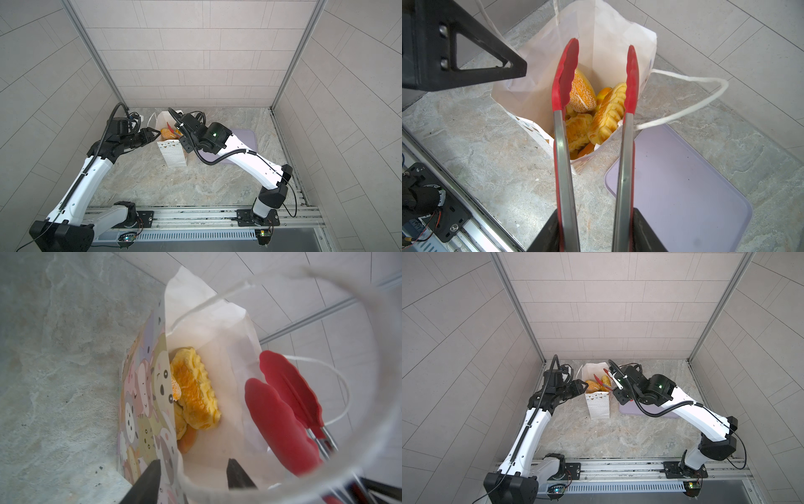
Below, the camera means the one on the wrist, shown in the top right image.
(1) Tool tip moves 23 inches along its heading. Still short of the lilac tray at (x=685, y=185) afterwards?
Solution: no
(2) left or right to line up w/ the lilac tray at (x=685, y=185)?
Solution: right
